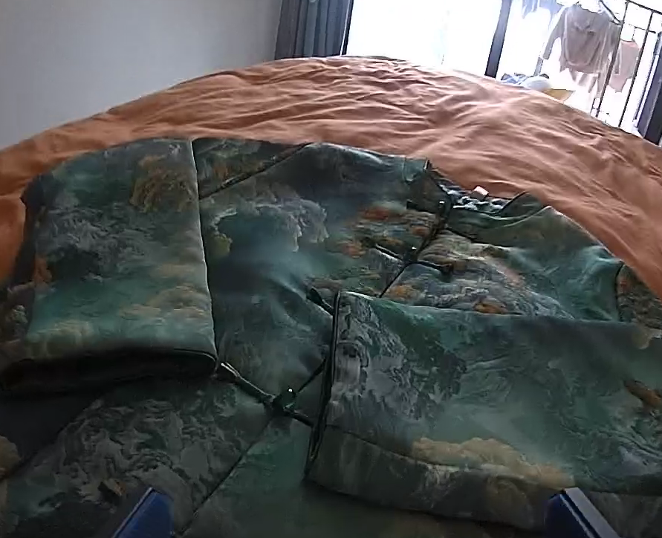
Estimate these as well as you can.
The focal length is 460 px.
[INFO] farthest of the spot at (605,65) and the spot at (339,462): the spot at (605,65)
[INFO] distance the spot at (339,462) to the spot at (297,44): 2.66m
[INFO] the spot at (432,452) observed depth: 0.18m
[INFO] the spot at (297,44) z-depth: 2.43m
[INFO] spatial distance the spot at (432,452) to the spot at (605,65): 2.85m
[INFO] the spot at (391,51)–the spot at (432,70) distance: 1.46m
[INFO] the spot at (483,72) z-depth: 2.39m
